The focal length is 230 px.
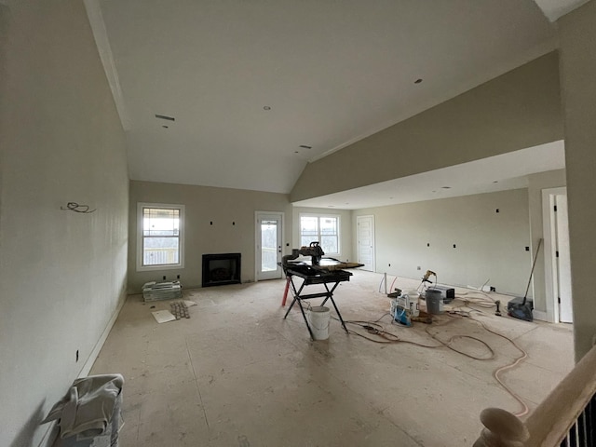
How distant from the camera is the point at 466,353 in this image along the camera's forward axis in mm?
2783

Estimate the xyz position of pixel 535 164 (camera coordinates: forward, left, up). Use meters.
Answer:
(3.23, -3.35, 0.83)

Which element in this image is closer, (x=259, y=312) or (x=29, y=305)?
(x=29, y=305)

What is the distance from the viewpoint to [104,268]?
299 cm

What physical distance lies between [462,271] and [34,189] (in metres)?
7.80

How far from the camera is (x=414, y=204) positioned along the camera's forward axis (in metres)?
7.35

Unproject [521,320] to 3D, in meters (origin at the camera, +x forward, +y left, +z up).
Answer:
(3.83, -3.72, -1.62)

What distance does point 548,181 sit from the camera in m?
3.73

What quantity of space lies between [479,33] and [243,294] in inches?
223

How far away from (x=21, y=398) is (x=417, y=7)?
3.69 meters

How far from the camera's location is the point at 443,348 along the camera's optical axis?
9.50ft

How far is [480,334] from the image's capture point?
328 cm

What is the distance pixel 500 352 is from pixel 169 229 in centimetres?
671

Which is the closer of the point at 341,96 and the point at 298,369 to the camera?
the point at 298,369

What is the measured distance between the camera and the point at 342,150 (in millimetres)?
5137

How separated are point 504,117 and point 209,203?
20.2 feet

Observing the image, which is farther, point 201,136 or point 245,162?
point 245,162

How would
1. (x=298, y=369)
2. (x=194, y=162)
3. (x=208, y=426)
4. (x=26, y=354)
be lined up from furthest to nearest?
(x=194, y=162)
(x=298, y=369)
(x=208, y=426)
(x=26, y=354)

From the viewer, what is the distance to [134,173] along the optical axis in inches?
212

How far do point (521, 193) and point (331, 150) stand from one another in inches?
174

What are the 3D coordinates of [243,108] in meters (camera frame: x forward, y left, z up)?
(3.52, 0.84, 1.76)

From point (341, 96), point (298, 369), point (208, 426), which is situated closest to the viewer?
point (208, 426)

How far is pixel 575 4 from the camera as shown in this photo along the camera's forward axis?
4.62 feet
